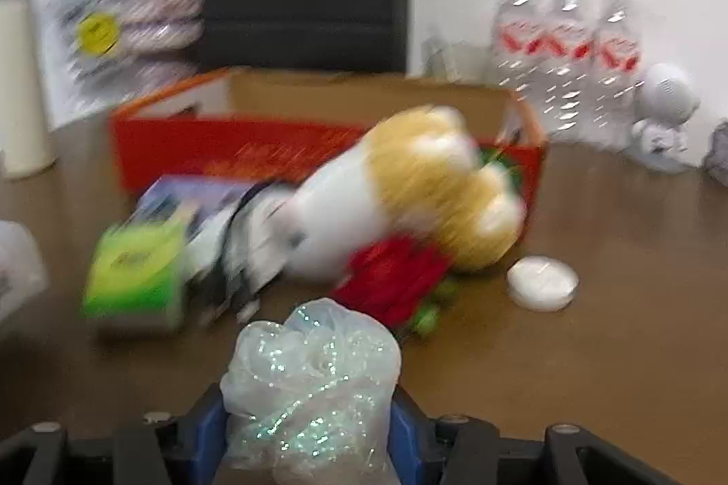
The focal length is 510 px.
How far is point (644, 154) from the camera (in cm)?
52.3
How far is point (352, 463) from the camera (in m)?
0.120
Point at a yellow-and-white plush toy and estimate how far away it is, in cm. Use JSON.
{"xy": [413, 175], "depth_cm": 23.1}
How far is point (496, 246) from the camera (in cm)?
25.7
